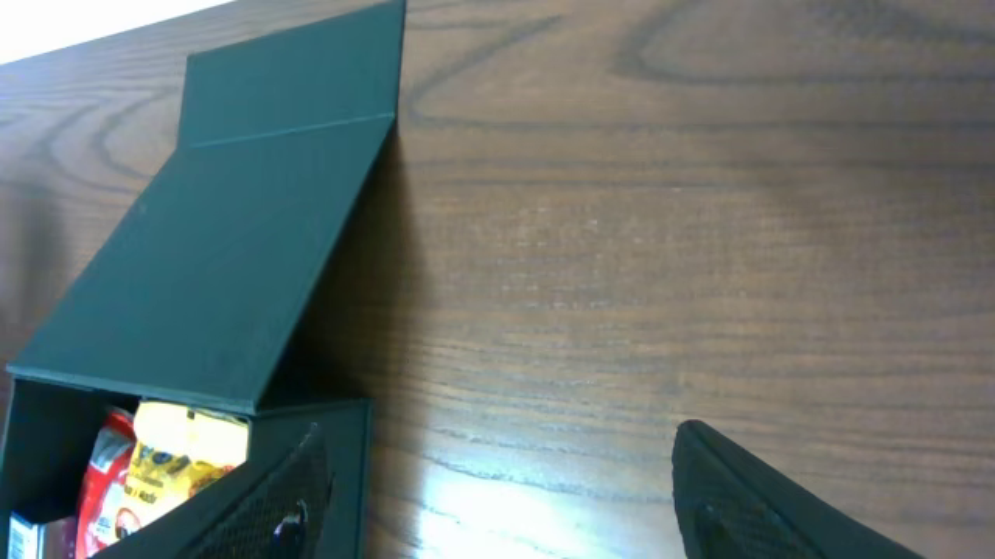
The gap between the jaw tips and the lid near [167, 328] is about 9 in.
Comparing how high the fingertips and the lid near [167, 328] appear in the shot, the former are lower.
